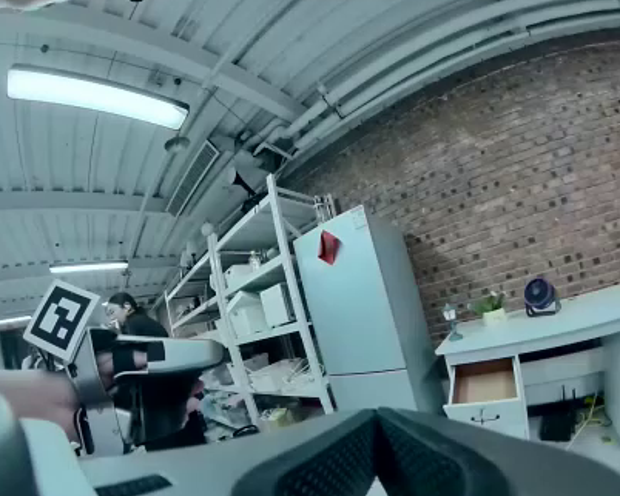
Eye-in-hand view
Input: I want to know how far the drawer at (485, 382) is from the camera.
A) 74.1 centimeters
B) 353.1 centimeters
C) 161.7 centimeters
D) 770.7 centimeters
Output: A
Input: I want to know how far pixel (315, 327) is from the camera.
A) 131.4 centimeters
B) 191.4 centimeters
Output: A
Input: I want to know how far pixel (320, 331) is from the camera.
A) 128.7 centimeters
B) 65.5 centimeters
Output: A
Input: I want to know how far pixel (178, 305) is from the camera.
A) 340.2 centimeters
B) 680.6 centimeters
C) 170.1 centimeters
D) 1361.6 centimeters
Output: A
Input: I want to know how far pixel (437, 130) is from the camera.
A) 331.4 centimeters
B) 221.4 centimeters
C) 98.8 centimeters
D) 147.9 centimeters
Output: D
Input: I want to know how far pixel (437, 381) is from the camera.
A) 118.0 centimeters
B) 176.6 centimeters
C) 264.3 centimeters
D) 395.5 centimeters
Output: A
